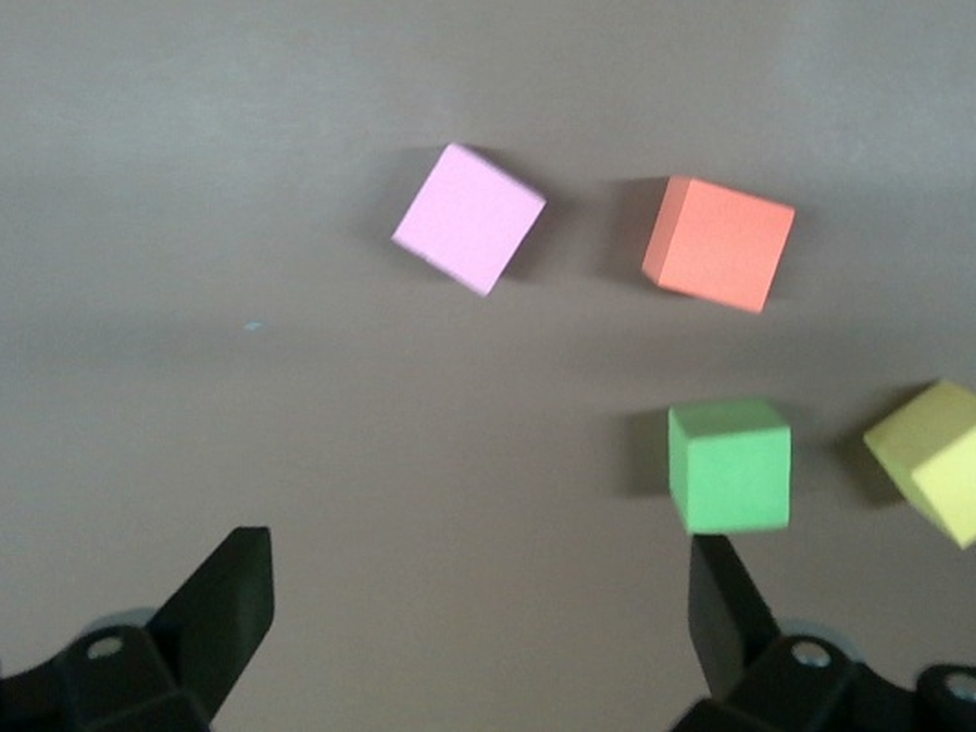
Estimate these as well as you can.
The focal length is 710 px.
Prompt: After mirroring the image left-to-right, would the yellow block at <951, 448> sit to the right or left of the green block at <727, 446>?
Options: left | right
Response: left

Prompt: Which of the two gets the smaller horizontal pixel coordinate, the yellow block at <951, 448> or the green block at <727, 446>?
Options: the green block | the yellow block
Response: the green block

Prompt: Swinging the camera to the left, is the orange block at <718, 237> lost from view later or earlier than the middle of the current shot?
Options: earlier | later
Response: earlier

